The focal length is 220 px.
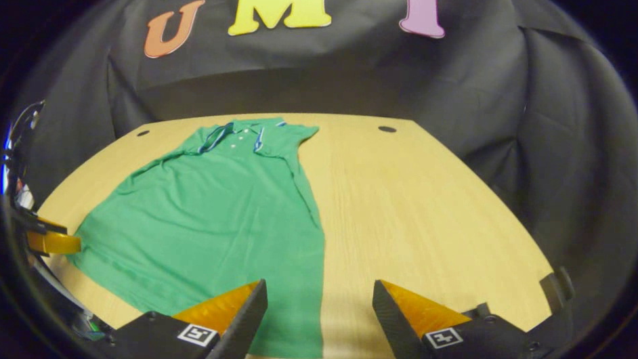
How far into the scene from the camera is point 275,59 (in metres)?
0.586

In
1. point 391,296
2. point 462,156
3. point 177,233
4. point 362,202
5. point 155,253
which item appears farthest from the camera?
point 462,156

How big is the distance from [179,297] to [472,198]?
0.439 m

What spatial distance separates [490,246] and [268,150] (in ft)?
1.386

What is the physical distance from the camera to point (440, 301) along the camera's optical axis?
155 millimetres

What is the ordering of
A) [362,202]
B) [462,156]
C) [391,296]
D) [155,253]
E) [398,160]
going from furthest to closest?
[462,156] → [398,160] → [362,202] → [155,253] → [391,296]

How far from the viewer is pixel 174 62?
1.876ft

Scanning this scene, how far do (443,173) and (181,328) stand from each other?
0.445 m

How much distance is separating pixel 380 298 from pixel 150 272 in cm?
24.1

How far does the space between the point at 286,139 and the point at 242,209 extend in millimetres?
243

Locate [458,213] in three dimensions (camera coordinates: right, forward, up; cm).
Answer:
(20.6, 27.2, -5.4)

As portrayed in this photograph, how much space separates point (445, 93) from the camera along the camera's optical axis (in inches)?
22.94

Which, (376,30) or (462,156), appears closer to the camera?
(376,30)

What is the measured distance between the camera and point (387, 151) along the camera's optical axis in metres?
0.449

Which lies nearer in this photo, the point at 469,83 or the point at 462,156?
the point at 469,83

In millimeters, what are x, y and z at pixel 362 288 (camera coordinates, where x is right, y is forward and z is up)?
(41, 181, -118)

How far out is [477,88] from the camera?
0.530 m

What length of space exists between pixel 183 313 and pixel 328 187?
10.82 inches

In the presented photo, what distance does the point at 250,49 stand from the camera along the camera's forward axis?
1.858 feet

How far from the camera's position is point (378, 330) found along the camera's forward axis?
0.455 feet

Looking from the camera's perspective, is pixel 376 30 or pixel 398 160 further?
pixel 376 30

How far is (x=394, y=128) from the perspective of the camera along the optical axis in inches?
23.34

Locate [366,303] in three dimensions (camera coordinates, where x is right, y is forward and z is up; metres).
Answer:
(0.043, 0.165, -0.128)
